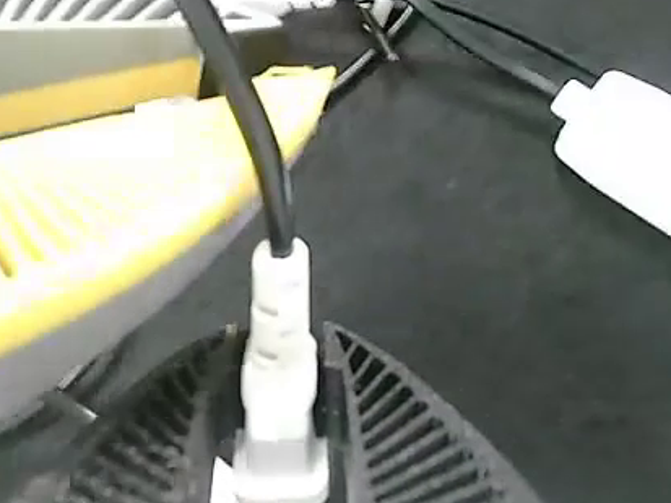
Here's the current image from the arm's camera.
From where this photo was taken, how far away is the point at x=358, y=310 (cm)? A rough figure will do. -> 23 centimeters.
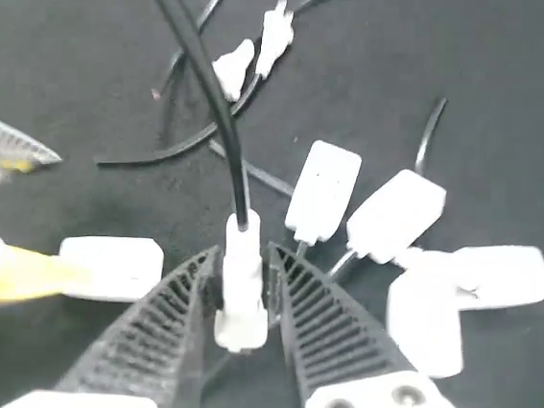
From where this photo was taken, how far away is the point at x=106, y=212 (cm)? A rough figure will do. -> 25 centimeters.
